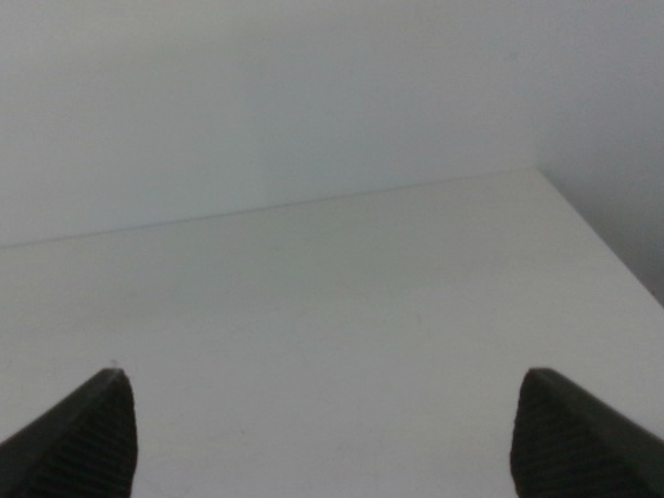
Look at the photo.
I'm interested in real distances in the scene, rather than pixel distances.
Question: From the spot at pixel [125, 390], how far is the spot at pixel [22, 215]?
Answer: 23.6 inches

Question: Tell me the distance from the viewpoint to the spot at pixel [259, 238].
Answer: 23.1 inches

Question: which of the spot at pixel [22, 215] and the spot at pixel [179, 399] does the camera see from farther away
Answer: the spot at pixel [22, 215]

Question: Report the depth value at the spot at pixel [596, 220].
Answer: 26.4 inches

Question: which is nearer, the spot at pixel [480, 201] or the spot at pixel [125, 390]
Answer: the spot at pixel [125, 390]

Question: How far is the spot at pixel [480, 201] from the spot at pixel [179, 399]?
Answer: 13.5 inches

